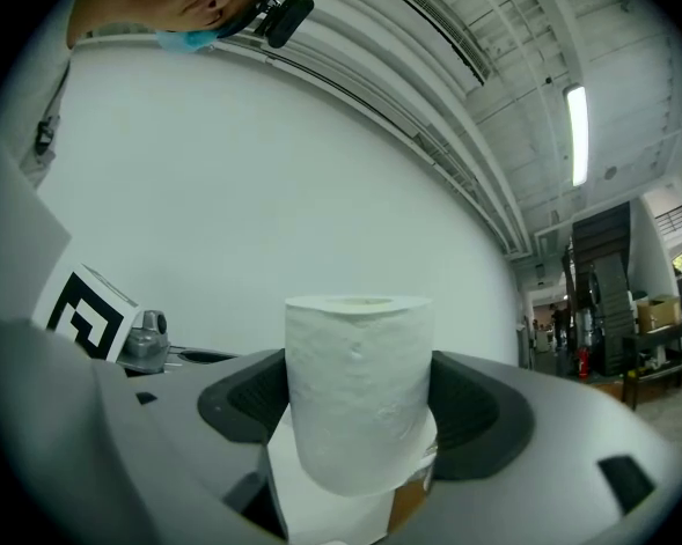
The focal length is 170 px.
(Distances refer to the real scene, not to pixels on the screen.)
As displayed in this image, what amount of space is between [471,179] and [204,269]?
2007 mm

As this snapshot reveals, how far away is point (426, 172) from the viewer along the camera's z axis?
3.987 ft

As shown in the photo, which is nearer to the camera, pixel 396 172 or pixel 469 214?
pixel 396 172

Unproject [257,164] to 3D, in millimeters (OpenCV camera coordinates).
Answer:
(-297, -373, 526)

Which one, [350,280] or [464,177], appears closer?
[350,280]

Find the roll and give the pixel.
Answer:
(358, 375)

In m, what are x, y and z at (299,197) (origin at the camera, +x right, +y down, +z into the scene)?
(-0.152, -0.268, 0.590)

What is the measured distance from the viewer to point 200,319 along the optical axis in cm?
36.9

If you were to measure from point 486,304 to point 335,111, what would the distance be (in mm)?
1995

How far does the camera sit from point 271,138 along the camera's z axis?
1.869ft

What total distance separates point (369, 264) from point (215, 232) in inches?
21.34

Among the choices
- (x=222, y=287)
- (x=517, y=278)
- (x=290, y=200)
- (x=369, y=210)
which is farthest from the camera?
(x=517, y=278)

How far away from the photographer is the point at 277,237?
524mm

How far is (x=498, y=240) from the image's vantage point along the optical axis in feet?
7.10

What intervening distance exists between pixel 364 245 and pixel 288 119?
0.68m

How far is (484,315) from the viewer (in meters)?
1.27

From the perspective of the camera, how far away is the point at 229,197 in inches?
18.27

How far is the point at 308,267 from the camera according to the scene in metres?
0.56
